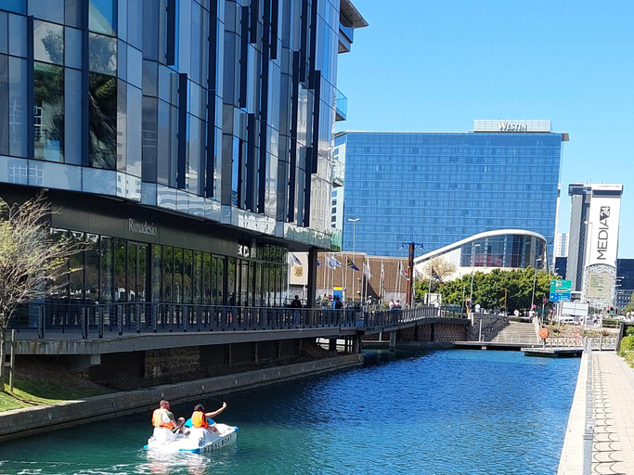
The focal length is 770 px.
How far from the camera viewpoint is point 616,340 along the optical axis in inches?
2508

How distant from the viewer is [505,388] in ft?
127

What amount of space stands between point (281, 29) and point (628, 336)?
3235 centimetres

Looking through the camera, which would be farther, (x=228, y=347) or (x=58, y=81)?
(x=228, y=347)

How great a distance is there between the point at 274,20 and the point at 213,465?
29449mm

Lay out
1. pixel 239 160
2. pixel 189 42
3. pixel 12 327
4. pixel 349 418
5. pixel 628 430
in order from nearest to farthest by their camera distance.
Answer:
pixel 628 430, pixel 12 327, pixel 349 418, pixel 189 42, pixel 239 160

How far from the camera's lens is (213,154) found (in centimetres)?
3507

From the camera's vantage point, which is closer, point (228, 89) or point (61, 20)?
point (61, 20)

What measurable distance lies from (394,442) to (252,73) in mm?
22928

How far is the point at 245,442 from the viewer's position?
2155 centimetres

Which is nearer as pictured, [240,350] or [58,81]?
[58,81]

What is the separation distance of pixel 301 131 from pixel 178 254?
14.6 m

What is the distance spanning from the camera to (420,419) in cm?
2732

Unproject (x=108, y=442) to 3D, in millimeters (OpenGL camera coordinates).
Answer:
(-5354, -5247, -19822)

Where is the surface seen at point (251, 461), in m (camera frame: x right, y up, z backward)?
(-1.64, -5.58, -19.25)

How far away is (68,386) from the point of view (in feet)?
73.7

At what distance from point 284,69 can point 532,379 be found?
74.3 feet

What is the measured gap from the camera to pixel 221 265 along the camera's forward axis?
4154 centimetres

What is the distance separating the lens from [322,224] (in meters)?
51.8

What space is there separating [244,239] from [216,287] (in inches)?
158

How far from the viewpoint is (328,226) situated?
5303 cm

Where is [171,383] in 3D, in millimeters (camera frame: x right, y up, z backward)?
(-5239, -5255, -27791)

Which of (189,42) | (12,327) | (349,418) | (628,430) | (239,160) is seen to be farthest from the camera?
(239,160)
